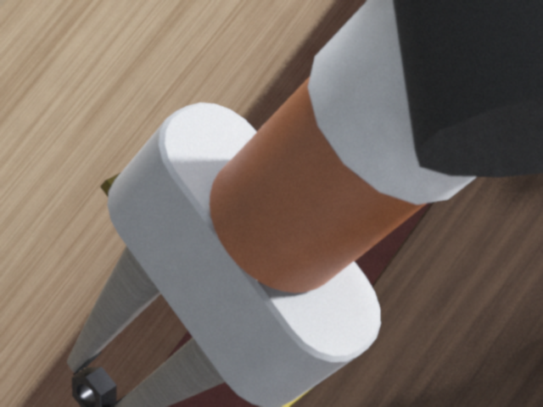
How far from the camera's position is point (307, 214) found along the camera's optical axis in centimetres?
38.1

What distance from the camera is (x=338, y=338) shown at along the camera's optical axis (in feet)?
1.383

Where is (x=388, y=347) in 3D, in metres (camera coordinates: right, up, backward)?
(0.091, -0.112, -0.925)

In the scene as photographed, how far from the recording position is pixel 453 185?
14.24 inches

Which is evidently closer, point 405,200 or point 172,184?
point 405,200

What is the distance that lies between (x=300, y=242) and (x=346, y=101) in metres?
0.061

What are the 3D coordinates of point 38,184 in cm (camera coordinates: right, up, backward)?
(-14.6, 1.2, -74.5)

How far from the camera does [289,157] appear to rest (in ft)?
1.236

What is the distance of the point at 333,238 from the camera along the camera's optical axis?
0.386 metres

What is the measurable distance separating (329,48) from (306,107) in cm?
2.0

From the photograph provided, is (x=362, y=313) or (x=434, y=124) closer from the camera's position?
(x=434, y=124)

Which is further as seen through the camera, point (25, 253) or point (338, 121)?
point (25, 253)

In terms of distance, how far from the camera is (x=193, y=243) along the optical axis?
1.400 feet

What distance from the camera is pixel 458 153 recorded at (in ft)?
1.064

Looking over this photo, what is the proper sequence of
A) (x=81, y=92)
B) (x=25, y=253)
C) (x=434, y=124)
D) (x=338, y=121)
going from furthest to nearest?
(x=25, y=253) > (x=81, y=92) > (x=338, y=121) > (x=434, y=124)

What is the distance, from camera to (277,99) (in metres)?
1.282

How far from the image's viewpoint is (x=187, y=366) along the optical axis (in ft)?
1.568

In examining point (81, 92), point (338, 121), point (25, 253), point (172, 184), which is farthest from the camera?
point (25, 253)

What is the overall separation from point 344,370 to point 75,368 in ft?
1.337

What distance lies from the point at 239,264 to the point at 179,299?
44mm

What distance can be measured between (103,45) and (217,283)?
0.979 feet

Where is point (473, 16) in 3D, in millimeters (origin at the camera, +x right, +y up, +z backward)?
(50, 46, -294)

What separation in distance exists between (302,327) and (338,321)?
0.016m
